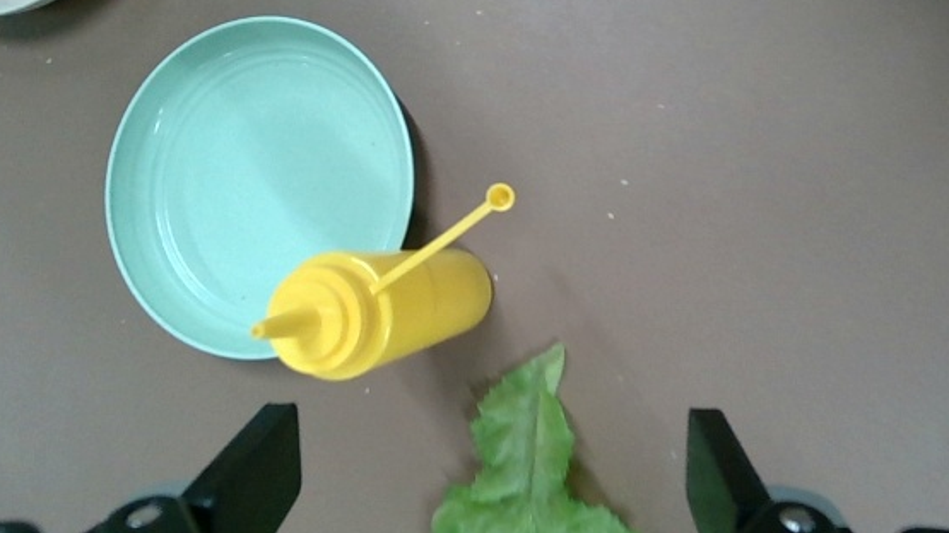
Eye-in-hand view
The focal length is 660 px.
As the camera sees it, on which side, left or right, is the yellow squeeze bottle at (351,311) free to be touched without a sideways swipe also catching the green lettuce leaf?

Left

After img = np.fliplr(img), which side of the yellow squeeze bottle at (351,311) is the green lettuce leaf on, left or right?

Left

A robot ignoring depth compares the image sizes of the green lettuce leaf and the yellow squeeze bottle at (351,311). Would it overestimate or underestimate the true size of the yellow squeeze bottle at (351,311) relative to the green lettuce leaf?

Overestimate

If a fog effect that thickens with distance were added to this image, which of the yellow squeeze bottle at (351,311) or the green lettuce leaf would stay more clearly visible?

The yellow squeeze bottle

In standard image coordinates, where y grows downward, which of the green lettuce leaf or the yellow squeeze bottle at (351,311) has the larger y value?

The green lettuce leaf

